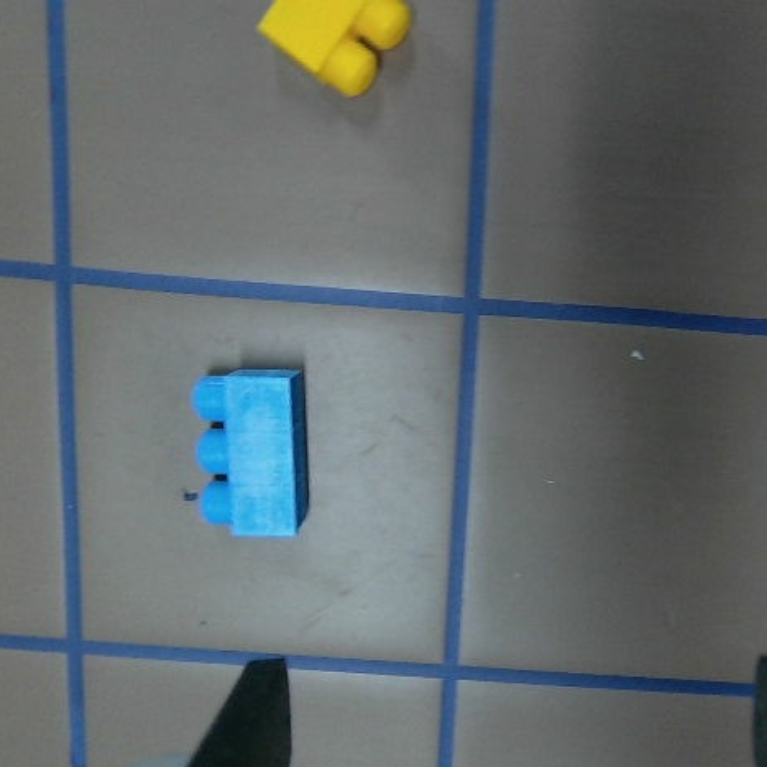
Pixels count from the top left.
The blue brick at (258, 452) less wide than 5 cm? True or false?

False

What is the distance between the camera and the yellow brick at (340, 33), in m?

It's 0.398 m away.

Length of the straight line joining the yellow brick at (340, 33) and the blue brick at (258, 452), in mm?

231 mm or so.

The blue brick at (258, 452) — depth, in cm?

43.5 cm from the camera.

